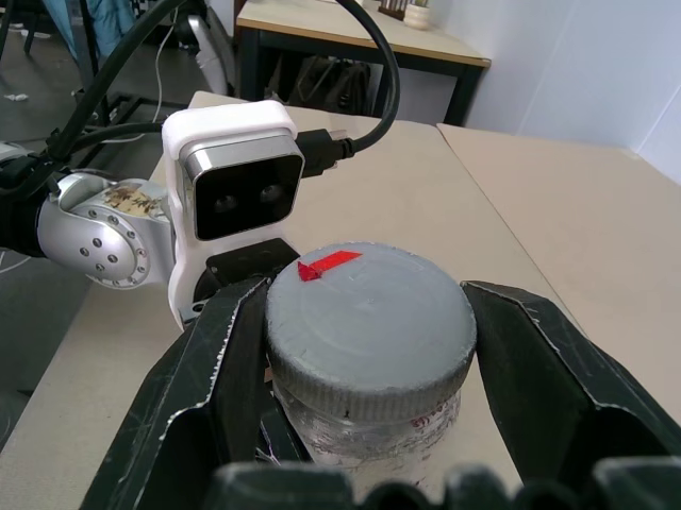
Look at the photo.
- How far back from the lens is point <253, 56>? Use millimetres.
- about 1230 millimetres
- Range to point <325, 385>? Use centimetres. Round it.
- about 8 centimetres
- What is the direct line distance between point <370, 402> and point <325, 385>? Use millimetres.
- about 9 millimetres
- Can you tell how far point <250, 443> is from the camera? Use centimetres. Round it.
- about 8 centimetres
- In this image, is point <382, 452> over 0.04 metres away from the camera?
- yep
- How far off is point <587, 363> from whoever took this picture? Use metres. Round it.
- about 0.06 metres
